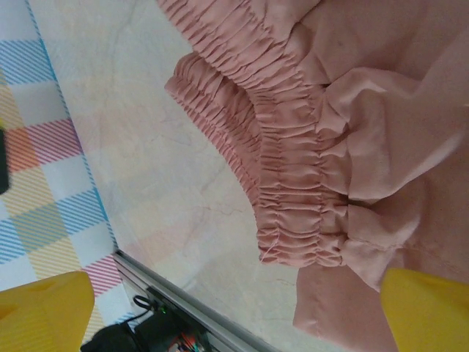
Q: For a straight-on approach to the gathered waistband located at (293, 191), what lateral and vertical repositioning does the gripper need first?
A: right by 0.026 m; up by 0.011 m
Q: Would a 0.02 m advance of the TCP along its approach vector fall short of the gathered waistband located at (293, 191)? Yes or no?
A: yes
